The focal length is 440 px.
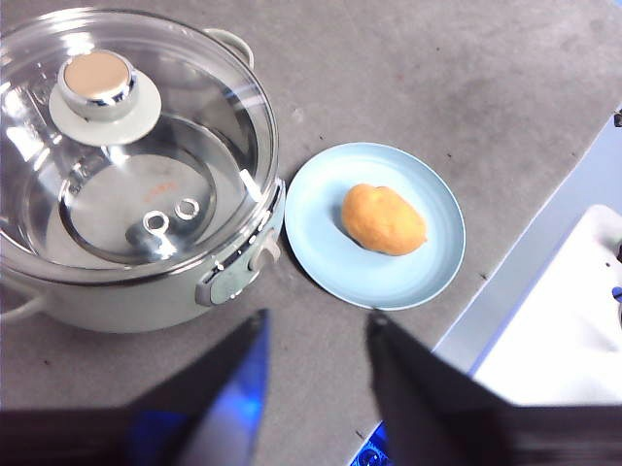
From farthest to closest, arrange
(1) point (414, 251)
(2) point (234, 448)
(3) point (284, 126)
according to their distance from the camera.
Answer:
(3) point (284, 126) → (1) point (414, 251) → (2) point (234, 448)

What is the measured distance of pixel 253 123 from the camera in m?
0.376

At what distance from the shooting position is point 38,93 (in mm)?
356

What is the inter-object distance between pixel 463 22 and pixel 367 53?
179 mm

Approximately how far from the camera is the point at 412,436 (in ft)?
0.295

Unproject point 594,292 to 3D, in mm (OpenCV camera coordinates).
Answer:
(315, 68, 506)

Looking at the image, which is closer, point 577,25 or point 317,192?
point 317,192

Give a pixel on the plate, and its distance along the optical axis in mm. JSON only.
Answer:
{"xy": [321, 194], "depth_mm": 493}

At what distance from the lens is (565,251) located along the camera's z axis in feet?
1.723

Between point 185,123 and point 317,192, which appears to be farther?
point 317,192

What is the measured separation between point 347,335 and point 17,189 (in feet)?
1.028

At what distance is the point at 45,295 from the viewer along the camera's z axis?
29.5cm

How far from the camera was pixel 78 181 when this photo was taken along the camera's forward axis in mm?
418

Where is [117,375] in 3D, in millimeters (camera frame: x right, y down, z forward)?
(-175, 124, 387)

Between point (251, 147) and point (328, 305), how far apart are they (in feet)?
0.571

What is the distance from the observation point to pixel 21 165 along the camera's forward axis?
360 mm

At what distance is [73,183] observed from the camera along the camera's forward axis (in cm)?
41.5

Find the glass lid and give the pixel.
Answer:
(234, 108)

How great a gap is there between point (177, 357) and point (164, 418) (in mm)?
365

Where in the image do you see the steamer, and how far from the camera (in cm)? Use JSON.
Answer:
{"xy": [147, 311], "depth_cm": 33.4}
